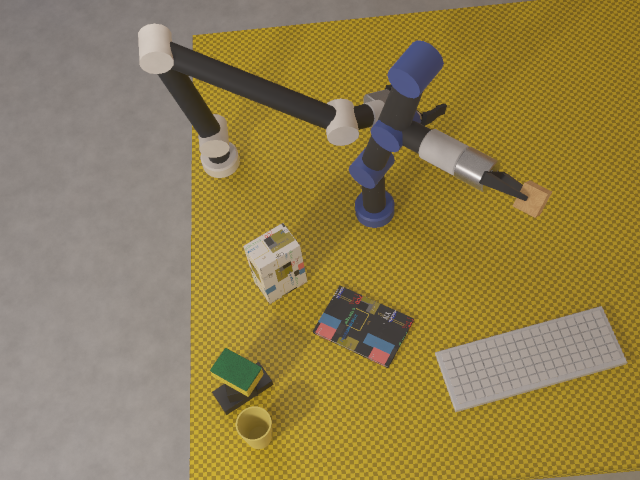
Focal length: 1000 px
<question>How far does the box at [276, 263] lie from the point of view of this shot?</question>
<answer>approx. 6.6 feet</answer>
<question>How far does the sponge at [236, 372] lie from the point of view of this shot?</question>
<answer>approx. 6.5 feet</answer>
<question>How far does the block at [533, 199] lie from the point of view of this shot?</question>
<answer>approx. 5.8 feet</answer>
